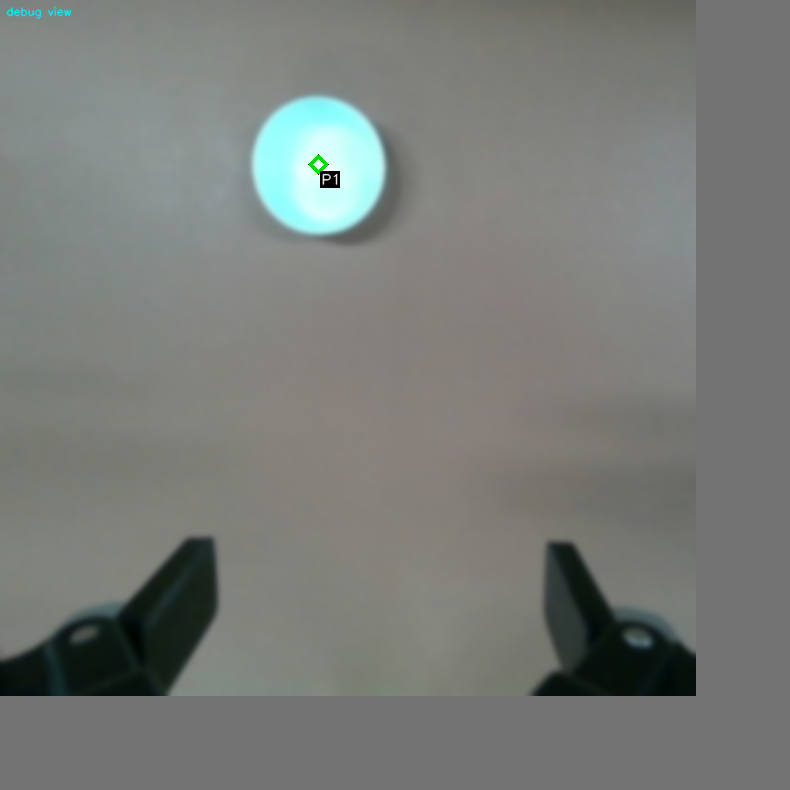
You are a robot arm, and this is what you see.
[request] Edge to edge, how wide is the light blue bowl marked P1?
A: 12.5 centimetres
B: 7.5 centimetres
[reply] A
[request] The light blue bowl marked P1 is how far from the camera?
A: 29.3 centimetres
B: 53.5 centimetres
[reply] B
